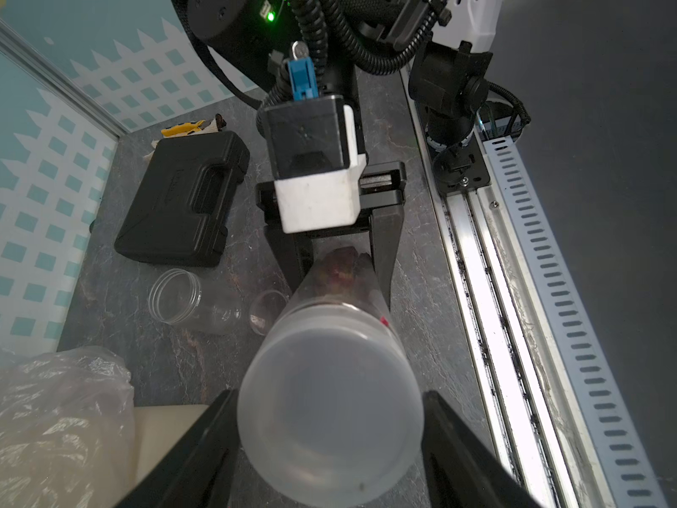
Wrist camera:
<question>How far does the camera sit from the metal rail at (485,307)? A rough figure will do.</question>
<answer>roughly 36 centimetres</answer>
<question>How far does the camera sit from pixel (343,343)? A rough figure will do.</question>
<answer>roughly 8 centimetres</answer>
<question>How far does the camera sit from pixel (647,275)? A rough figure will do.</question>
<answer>roughly 33 centimetres</answer>
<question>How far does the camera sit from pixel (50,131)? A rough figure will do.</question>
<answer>roughly 60 centimetres</answer>
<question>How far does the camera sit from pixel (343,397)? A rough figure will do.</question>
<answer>roughly 8 centimetres</answer>
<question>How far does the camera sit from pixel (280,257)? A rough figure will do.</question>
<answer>roughly 19 centimetres</answer>
